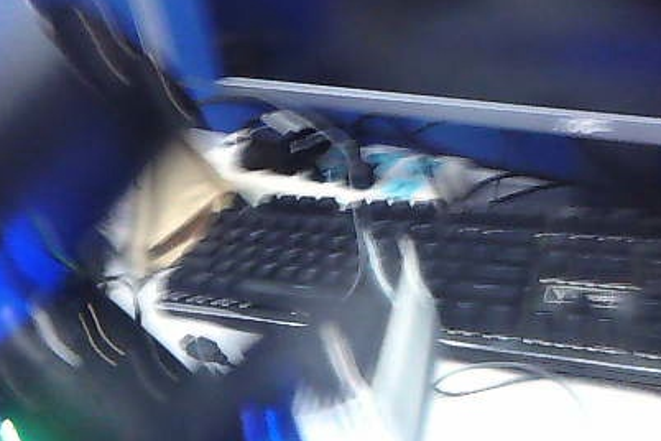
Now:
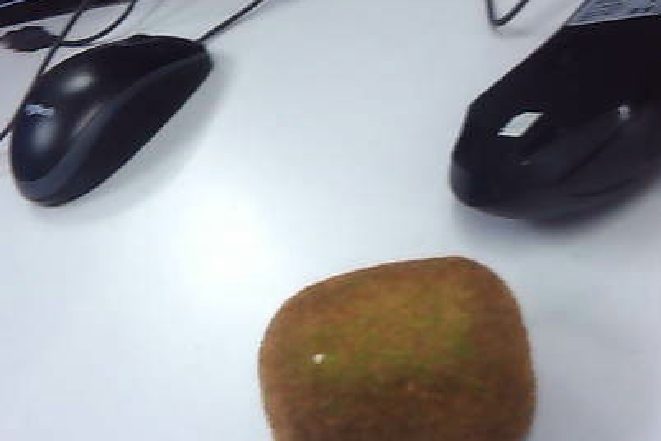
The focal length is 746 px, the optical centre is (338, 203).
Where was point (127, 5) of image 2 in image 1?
hidden
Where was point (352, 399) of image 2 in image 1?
out of view
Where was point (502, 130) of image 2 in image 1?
out of view
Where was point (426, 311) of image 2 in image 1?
out of view
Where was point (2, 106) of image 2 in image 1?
hidden
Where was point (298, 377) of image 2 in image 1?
out of view
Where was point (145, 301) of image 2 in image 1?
out of view
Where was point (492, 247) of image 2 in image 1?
out of view
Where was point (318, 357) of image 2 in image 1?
out of view
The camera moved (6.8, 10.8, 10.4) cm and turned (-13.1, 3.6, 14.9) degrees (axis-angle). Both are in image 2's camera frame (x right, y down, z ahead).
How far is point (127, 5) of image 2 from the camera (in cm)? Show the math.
Match in image 1: hidden, so can't triangulate
Estimated depth: about 45.4 cm
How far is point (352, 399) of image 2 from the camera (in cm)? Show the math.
Match in image 1: out of view, so can't triangulate
Estimated depth: about 17.0 cm
